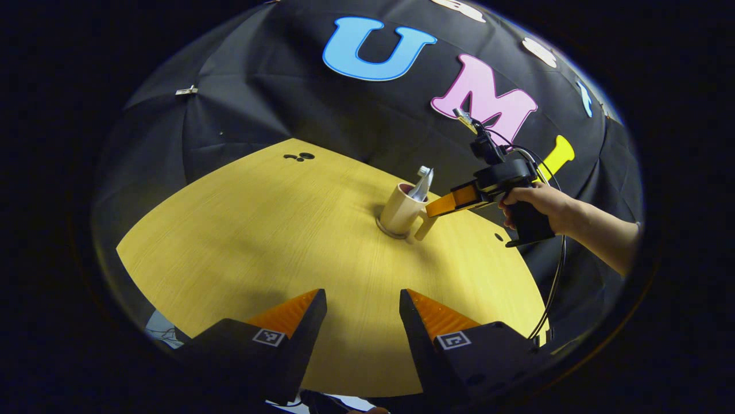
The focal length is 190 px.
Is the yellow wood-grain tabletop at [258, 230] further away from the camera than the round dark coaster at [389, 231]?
no
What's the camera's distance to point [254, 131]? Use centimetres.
~54.0 centimetres
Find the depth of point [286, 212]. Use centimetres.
~33.0 centimetres
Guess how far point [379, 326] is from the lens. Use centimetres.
~20.8 centimetres
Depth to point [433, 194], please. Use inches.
~29.0 inches
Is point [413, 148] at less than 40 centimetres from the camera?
no
